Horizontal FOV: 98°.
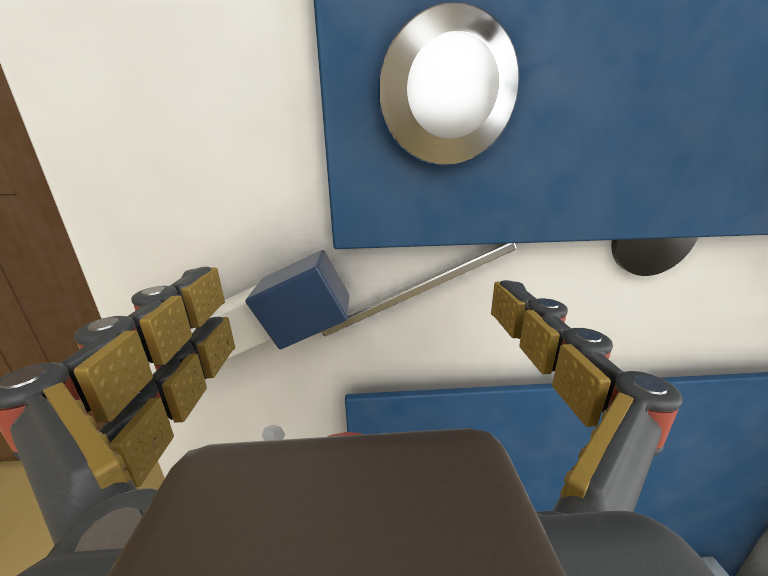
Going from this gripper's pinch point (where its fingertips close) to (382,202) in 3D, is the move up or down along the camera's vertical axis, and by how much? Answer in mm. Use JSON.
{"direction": "up", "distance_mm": 61}

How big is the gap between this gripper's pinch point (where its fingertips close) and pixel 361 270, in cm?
7.6

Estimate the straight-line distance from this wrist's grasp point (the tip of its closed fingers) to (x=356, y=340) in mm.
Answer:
102

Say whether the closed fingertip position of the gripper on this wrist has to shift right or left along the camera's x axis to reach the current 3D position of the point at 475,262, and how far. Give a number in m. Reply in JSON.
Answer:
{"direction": "right", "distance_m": 0.076}

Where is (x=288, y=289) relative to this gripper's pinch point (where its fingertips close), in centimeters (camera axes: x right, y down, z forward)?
(-4.6, -0.6, 2.9)

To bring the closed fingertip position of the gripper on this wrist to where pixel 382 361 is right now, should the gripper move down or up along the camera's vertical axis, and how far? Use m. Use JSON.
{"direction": "down", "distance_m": 0.053}

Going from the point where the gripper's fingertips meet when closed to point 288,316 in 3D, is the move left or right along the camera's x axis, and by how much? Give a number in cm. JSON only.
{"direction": "left", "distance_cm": 4.8}

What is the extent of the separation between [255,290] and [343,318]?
0.06 meters

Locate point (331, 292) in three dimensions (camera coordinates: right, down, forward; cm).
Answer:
(-3.2, 0.3, 20.1)

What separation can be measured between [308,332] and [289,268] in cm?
4.5

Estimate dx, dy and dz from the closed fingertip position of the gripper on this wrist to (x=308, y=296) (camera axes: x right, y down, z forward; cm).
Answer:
(-3.4, -0.2, 3.2)

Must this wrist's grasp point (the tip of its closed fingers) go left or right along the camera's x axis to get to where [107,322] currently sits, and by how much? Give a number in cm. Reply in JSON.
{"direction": "left", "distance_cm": 7.5}

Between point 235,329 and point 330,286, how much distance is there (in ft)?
0.24

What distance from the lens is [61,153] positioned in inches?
7.92

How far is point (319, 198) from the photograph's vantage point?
22.0 cm

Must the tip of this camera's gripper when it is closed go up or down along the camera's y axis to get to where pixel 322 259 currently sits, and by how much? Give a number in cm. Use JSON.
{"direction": "up", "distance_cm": 2.5}

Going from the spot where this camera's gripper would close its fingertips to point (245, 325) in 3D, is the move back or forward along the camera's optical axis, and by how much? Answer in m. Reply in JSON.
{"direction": "forward", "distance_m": 0.051}

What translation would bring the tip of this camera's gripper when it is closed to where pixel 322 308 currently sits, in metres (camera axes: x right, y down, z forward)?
(-0.027, 0.005, 0.035)

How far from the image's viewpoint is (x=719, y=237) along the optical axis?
0.25 meters

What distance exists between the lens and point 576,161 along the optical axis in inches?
8.20
